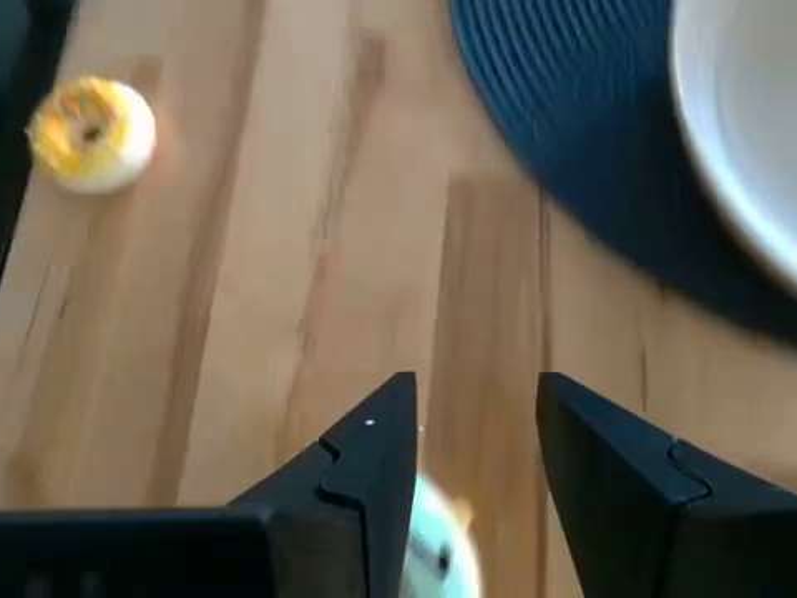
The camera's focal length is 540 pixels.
To face the pale donut at x=439, y=548 head-on, the arm should shift in its camera frame down.
Projected onto the approach axis, the distance from the fingertips to the pale donut at x=439, y=548 comes to 1.9 centimetres.
